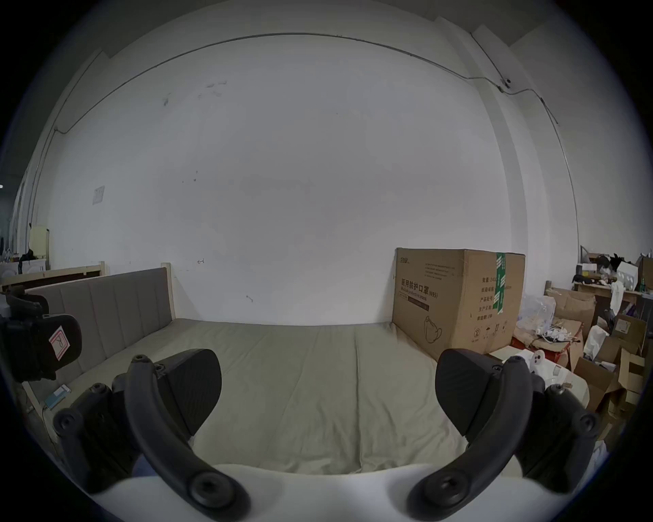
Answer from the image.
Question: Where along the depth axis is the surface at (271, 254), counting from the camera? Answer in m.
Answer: 1.115 m

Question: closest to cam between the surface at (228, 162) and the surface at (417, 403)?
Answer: The surface at (417, 403)

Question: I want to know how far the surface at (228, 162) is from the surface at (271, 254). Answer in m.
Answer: 0.673 m

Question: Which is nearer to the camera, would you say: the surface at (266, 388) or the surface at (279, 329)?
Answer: The surface at (266, 388)

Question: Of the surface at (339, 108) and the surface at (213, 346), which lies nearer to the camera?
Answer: The surface at (213, 346)

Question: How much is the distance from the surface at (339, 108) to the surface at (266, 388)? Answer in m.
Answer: 1.629 m

